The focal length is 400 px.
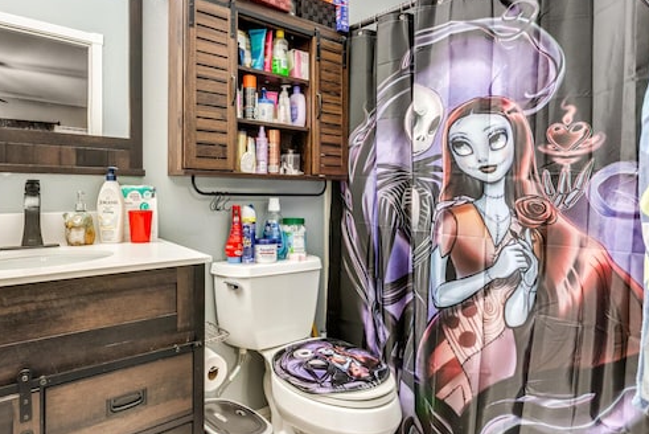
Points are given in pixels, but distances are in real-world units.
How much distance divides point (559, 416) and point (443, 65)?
117cm

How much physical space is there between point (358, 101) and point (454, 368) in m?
1.14

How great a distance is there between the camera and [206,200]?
1627mm

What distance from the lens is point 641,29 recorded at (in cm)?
103

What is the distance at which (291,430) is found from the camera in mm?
1662

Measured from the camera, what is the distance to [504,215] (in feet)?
4.35

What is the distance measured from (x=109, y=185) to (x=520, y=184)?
1.33 m

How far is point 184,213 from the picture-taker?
1567mm

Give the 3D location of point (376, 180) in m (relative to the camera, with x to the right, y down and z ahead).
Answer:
(0.22, -0.16, 1.73)

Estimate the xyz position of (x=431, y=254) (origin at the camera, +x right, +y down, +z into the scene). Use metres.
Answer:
(0.39, 0.13, 1.50)

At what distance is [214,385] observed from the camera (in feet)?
4.36

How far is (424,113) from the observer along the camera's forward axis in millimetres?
1518

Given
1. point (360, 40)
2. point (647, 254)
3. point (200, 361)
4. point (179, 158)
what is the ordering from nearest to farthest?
point (647, 254)
point (200, 361)
point (179, 158)
point (360, 40)

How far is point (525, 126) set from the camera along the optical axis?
1.26m

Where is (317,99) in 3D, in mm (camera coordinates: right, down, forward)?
(-32, -515, 1755)

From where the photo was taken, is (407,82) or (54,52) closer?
(54,52)

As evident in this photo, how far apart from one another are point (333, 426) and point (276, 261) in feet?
2.13

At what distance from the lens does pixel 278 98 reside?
1737 millimetres

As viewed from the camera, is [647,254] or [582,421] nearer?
[647,254]

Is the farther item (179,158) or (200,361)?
(179,158)

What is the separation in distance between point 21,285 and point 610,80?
1525 millimetres

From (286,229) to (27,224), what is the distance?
0.92 metres

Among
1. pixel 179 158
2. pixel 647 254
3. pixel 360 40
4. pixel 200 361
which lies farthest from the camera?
pixel 360 40
